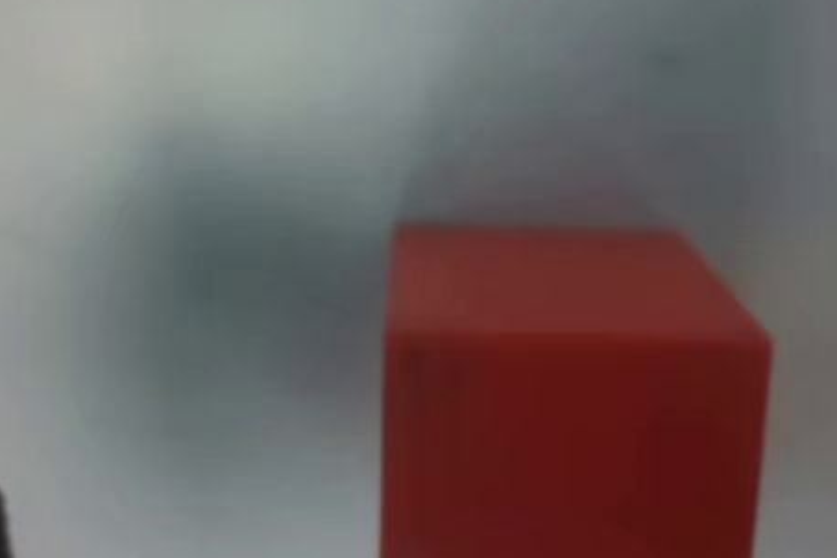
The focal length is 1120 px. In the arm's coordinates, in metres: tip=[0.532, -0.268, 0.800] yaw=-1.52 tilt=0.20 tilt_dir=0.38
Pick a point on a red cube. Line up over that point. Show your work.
Red cube: pixel (575, 374)
Spot straight below the gripper: (407, 518)
Gap right in the image: about 0.017 m
Gap up in the image: about 0.016 m
Image right, in the arm's axes = (cos(yaw), sin(yaw)) = (cos(-1.52), sin(-1.52)) = (0.051, -0.999)
Image up, in the arm's axes = (-sin(yaw), cos(yaw)) = (0.999, 0.051)
Move = gap right * image right + gap up * image up = 0.017 * (0.051, -0.999) + 0.016 * (0.999, 0.051) = (0.017, -0.016) m
Goal = tip + move = (0.532, -0.268) + (0.017, -0.016) = (0.549, -0.284) m
Distance to move = sqrt(0.017^2 + (-0.016)^2) = 0.023 m
Lined up before the move (within 0.02 m)? 0.023 >= 0.02, so no
